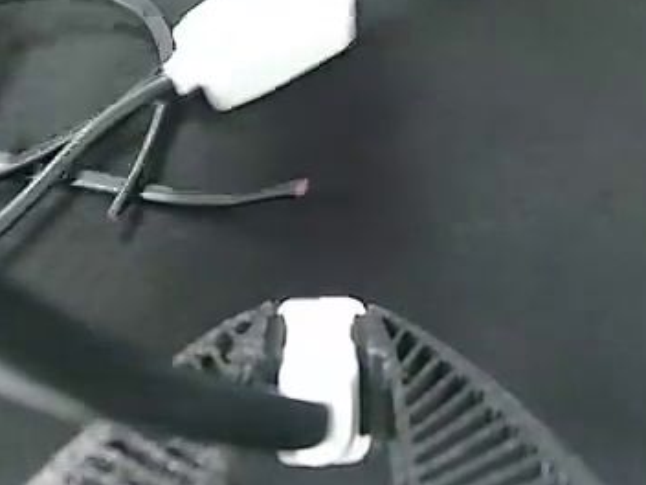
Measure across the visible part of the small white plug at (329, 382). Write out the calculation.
True size ~ 1.1 cm
Endpoints: (278, 382), (358, 382)
Size in the image = 358 - 278 = 80 px
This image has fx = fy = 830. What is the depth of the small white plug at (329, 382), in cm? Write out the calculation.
Distance from the camera = focal length * true size / size in the image = 830 * 1.1 / 80 = 11.4 cm
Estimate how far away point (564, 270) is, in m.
0.226
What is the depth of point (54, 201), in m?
0.237
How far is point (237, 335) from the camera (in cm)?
11.6
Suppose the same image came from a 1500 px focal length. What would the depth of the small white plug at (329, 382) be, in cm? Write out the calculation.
Distance from the camera = focal length * true size / size in the image = 1500 * 1.1 / 80 = 20.6 cm
